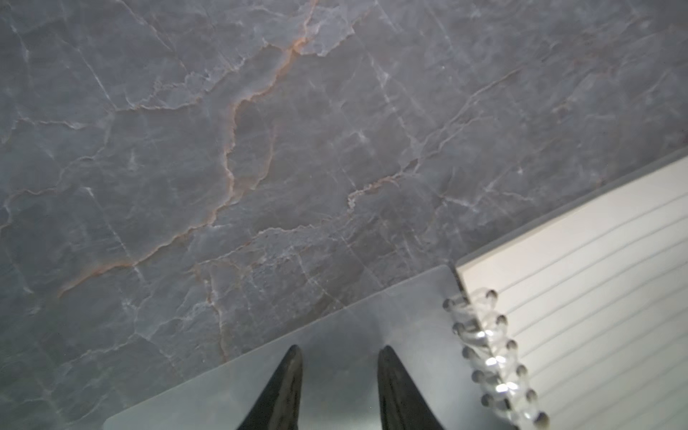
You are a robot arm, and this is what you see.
Right or left: which way to slide the gripper toward the spiral at (492,357)?
Right.
